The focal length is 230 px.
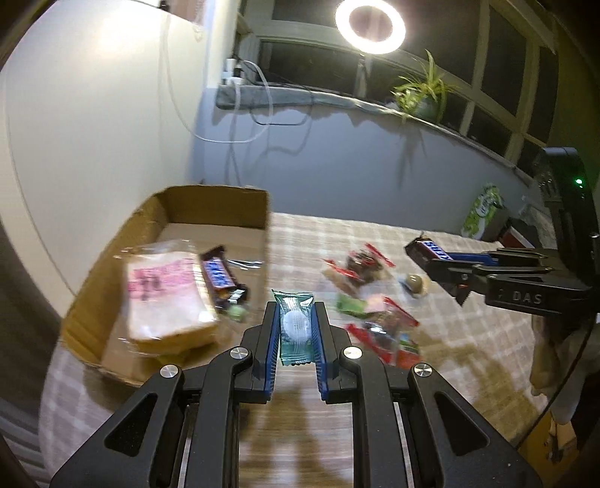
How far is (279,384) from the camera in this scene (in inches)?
6.88

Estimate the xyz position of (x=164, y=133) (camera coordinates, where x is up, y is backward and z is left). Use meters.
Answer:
(0.256, -0.402, 0.290)

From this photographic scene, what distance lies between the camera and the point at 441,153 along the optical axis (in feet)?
2.253

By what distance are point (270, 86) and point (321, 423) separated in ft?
2.502

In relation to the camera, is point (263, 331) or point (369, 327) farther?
point (369, 327)

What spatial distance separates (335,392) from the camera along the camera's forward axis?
0.064 metres

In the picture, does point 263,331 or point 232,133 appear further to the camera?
point 232,133

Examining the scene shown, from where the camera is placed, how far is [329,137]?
673mm

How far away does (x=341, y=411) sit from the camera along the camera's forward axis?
0.160 m

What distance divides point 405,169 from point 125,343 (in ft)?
2.924

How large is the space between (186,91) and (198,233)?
433 millimetres

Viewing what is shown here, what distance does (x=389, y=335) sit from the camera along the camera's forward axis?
0.633 ft

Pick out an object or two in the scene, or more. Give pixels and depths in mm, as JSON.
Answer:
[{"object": "cardboard box", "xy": [221, 195], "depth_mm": 306}, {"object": "red-ended dark candy", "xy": [362, 264], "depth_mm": 266}, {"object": "green carton", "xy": [481, 210], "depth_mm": 752}, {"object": "teal-wrapped white candy", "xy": [294, 326], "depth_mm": 117}, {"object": "brown round sweet", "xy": [414, 283], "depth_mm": 278}, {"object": "pink-labelled bread pack", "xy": [164, 296], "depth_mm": 174}]

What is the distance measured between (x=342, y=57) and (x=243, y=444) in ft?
5.354

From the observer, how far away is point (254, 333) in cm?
9.3

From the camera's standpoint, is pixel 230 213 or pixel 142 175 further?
pixel 142 175

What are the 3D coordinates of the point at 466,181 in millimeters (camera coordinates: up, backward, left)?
(285, -748, -719)

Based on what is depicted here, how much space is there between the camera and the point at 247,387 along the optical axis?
0.212 ft
